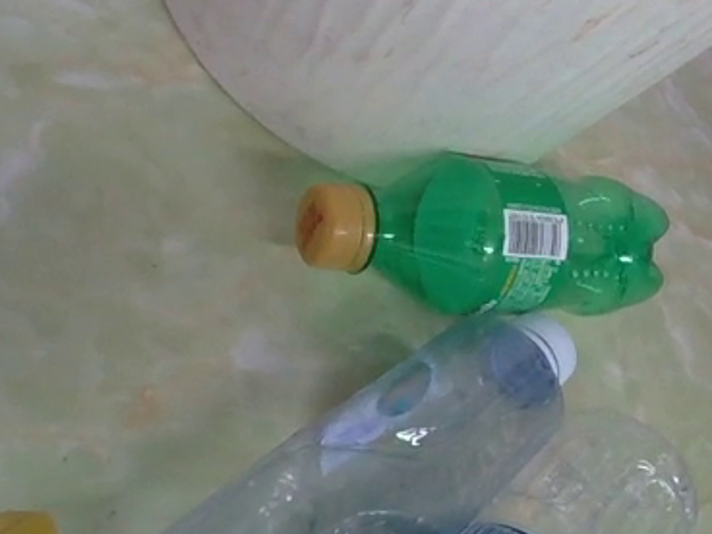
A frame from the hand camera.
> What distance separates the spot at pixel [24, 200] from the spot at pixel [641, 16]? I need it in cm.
20.3 cm
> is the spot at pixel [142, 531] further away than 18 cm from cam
yes
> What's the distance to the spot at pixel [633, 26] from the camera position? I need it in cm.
22.4 cm
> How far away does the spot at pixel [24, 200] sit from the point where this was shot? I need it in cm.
25.7 cm
